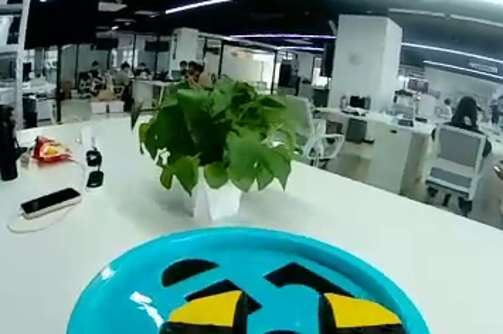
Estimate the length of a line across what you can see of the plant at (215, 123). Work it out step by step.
True size: about 19.4 cm
Edge pixels: (214, 87), (219, 187)
Size in the image = sqrt((219 - 214)^2 + (187 - 87)^2) = 100 px
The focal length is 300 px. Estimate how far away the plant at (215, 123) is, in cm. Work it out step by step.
Depth = focal length * true size / size in the image = 300 * 19.4 / 100 = 58.2 cm
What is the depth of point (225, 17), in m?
5.332
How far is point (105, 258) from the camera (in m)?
0.448
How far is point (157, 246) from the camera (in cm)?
19.1
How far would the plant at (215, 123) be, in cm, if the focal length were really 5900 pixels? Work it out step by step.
Depth = focal length * true size / size in the image = 5900 * 19.4 / 100 = 1144.6 cm
